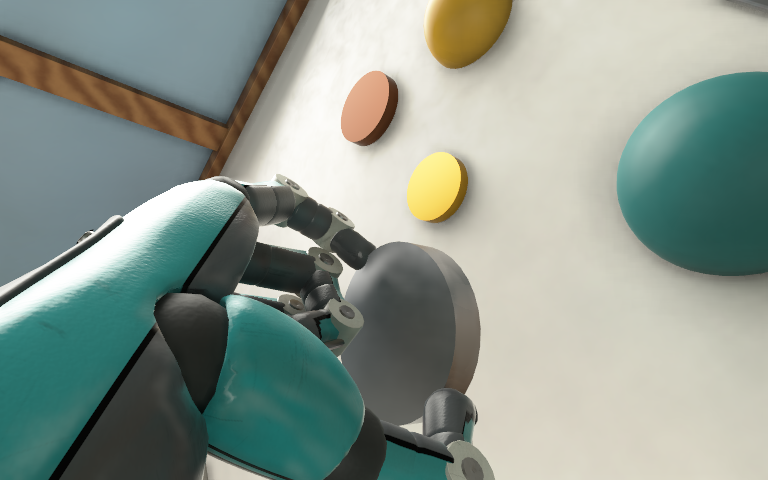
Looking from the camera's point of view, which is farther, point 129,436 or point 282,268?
point 282,268

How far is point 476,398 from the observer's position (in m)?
0.333

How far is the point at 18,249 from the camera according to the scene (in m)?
0.808

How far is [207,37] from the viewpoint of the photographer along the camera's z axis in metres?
0.710

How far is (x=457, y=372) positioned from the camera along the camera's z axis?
0.094 m

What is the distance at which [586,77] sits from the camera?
1.060 ft

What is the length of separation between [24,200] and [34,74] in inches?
9.34

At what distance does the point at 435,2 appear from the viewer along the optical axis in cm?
39.9

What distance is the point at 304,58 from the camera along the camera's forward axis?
677 millimetres

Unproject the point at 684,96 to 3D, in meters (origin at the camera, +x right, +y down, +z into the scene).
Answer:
(0.156, -0.075, 0.231)

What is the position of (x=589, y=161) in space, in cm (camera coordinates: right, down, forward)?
(14.2, -5.4, 30.8)

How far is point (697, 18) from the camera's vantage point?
27.6 centimetres

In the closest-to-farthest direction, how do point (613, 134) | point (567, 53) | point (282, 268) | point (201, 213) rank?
point (201, 213)
point (282, 268)
point (613, 134)
point (567, 53)

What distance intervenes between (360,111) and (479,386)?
0.324 metres

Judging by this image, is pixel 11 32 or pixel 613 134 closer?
pixel 613 134

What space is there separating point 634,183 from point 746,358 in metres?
0.103

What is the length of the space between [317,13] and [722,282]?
0.638 meters

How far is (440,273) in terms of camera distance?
3.90 inches

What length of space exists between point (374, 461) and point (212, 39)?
0.788 metres

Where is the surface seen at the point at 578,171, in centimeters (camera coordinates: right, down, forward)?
(13.6, -4.8, 31.2)

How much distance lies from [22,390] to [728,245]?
0.867 feet

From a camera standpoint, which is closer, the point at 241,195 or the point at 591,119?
the point at 241,195

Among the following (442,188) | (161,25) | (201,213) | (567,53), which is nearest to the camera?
(201,213)
